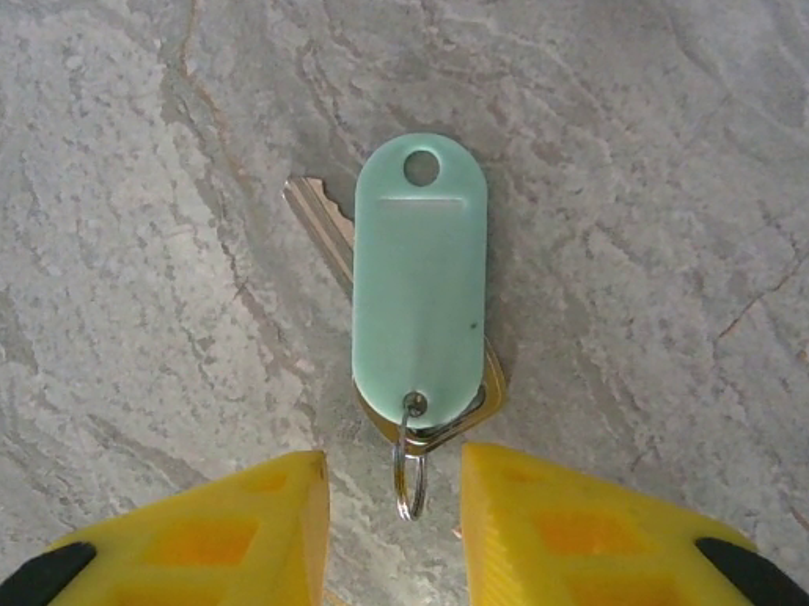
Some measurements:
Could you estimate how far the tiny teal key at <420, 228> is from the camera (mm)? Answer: 104
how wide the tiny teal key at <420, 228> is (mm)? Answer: 22
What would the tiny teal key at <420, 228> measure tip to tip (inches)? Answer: 2.6
